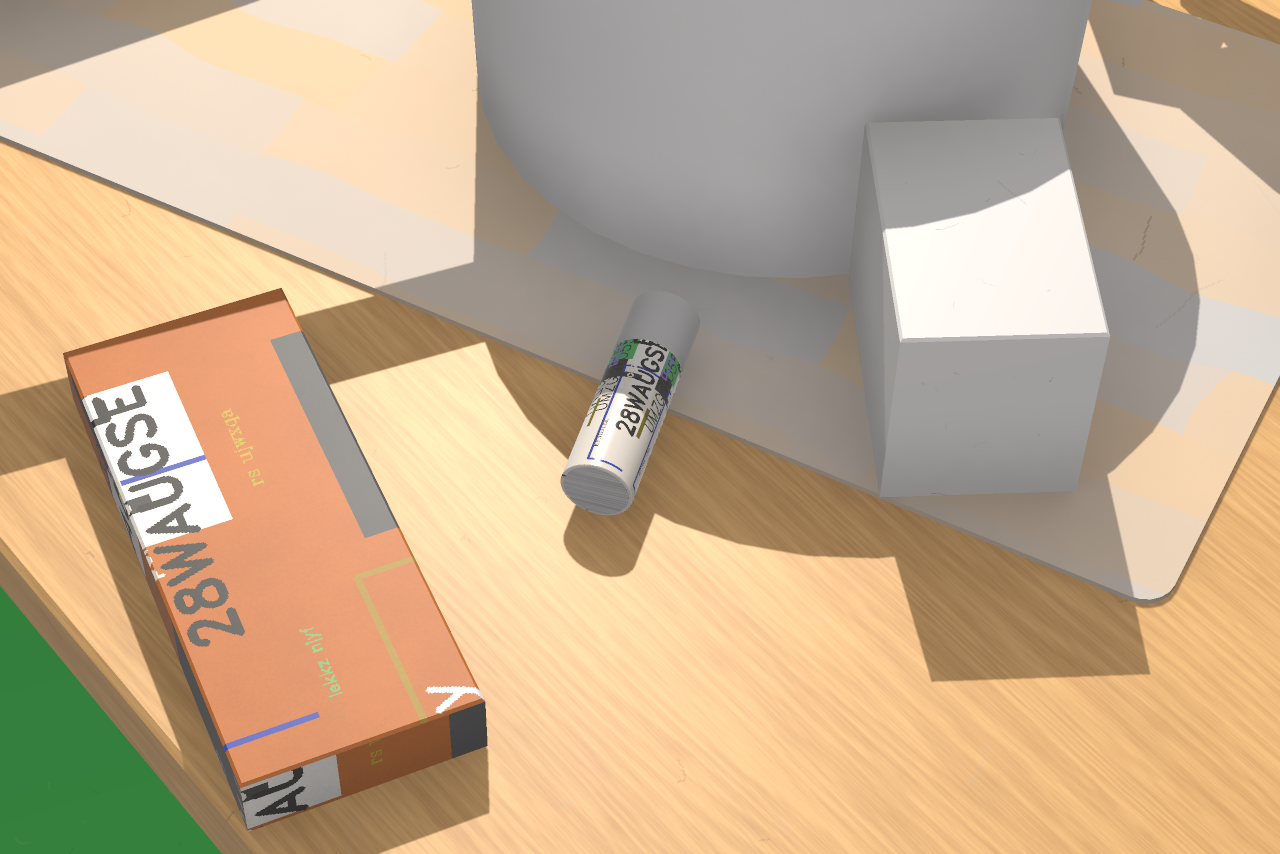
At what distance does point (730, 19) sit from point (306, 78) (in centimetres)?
18.9

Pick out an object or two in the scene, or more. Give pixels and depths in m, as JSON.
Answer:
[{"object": "battery", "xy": [630, 404], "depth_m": 0.727}]

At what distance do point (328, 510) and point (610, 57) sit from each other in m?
0.154

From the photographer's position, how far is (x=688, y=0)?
71.0 cm

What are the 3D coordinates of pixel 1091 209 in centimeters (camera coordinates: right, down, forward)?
(14.1, -6.8, 81.0)

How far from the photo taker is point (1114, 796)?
0.671 metres

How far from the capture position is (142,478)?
2.322 feet

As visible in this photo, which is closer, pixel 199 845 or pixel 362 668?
pixel 362 668

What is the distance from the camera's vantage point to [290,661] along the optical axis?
2.193 ft

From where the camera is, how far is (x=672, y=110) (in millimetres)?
744

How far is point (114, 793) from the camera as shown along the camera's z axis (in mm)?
1585

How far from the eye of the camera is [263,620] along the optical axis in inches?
26.65

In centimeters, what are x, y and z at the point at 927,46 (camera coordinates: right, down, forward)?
(8.0, -10.6, 72.5)

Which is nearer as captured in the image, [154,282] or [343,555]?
[343,555]

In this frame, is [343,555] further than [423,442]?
No

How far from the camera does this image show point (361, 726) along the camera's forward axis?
0.656 metres

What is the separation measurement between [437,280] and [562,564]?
11.4 centimetres

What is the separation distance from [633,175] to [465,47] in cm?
11.4
